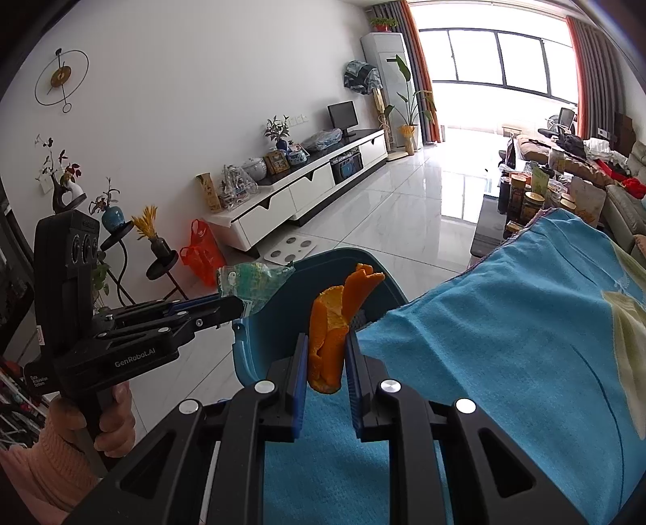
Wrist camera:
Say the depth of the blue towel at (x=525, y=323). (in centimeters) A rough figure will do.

Approx. 13cm.

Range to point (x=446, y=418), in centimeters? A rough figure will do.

Approx. 6cm.

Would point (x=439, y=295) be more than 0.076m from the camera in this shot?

Yes.

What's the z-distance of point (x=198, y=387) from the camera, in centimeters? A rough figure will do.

Approx. 91cm.

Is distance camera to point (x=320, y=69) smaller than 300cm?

Yes.

